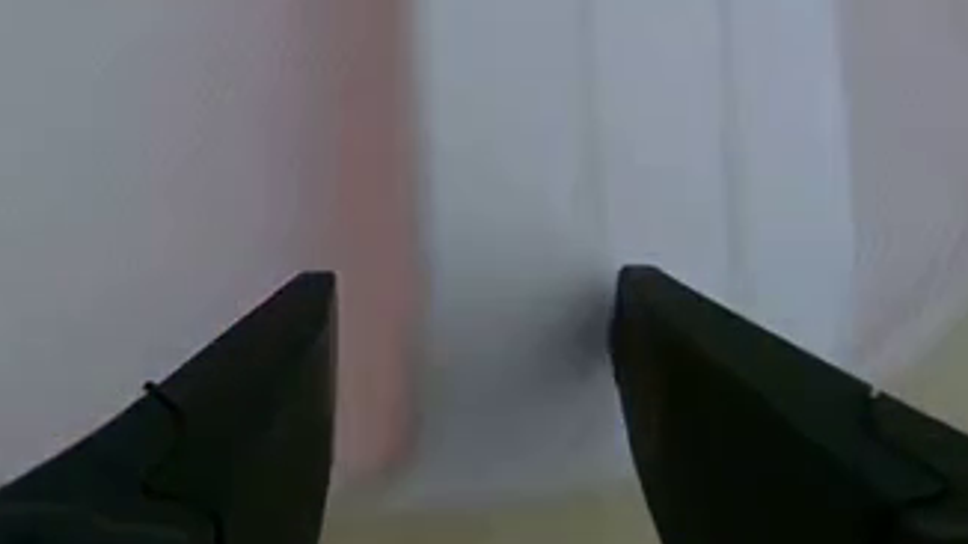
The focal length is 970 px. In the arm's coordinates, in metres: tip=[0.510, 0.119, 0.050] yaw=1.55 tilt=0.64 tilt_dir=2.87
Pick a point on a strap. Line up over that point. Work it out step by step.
Strap: pixel (619, 114)
Where the gripper would land: (473, 307)
Gap right in the image ~ 0.019 m
Gap up in the image ~ 0.024 m
Image right, in the arm's axes = (cos(yaw), sin(yaw)) = (cos(1.55), sin(1.55)) = (0.021, 1.000)
Image up, in the arm's axes = (-sin(yaw), cos(yaw)) = (-1.000, 0.021)
Move = gap right * image right + gap up * image up = 0.019 * (0.021, 1.000) + 0.024 * (-1.000, 0.021) = (-0.024, 0.020) m
Goal = tip + move = (0.510, 0.119) + (-0.024, 0.020) = (0.486, 0.139) m
Length of the move = sqrt((-0.024)**2 + 0.020**2) = 0.031 m
Lined up to begin with (within 0.02 m)? 0.031 >= 0.02, so no
